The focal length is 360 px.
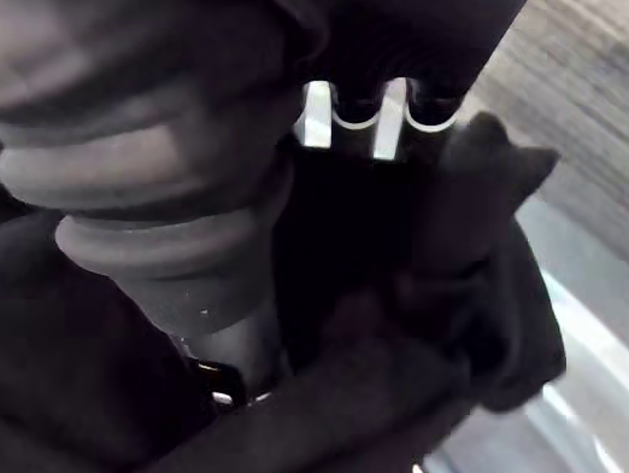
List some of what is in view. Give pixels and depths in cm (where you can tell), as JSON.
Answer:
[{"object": "washing machine", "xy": [624, 433]}, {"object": "black garment", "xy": [418, 373], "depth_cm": 9.0}]

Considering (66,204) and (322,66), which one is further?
(322,66)

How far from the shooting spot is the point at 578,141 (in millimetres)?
318

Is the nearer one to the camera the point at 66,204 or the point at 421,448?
the point at 66,204

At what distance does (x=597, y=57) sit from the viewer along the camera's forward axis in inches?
11.59

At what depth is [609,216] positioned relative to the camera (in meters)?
0.33

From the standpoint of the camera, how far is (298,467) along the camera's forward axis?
0.08 m

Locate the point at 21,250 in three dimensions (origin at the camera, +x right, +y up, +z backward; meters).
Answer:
(-0.082, -0.004, -0.104)

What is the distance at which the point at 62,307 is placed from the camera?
10.5cm

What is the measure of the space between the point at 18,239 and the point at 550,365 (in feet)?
0.57

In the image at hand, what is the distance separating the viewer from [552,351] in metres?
0.12

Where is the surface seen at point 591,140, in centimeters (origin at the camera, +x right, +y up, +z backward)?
(24.2, 8.4, -31.3)

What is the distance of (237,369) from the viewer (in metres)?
0.08

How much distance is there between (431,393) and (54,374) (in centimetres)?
10.2

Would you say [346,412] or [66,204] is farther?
[346,412]

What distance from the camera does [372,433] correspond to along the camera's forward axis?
0.08 meters

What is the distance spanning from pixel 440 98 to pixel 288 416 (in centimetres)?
8.6
